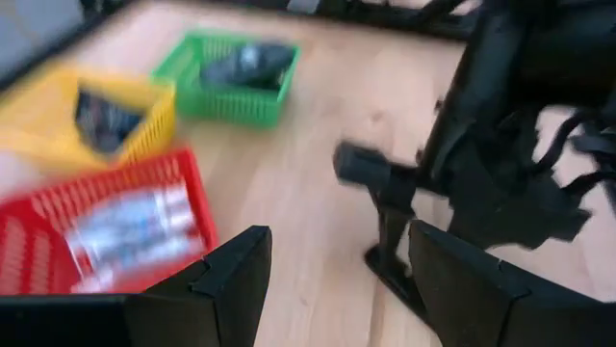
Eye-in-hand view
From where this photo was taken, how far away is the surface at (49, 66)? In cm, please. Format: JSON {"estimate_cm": 43.3}
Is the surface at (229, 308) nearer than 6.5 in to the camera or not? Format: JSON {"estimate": true}
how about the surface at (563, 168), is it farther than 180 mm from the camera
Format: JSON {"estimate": true}
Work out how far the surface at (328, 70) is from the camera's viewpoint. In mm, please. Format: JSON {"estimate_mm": 449}
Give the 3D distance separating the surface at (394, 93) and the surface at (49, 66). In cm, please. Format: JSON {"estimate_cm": 48.2}
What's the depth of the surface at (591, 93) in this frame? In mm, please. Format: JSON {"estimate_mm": 135}
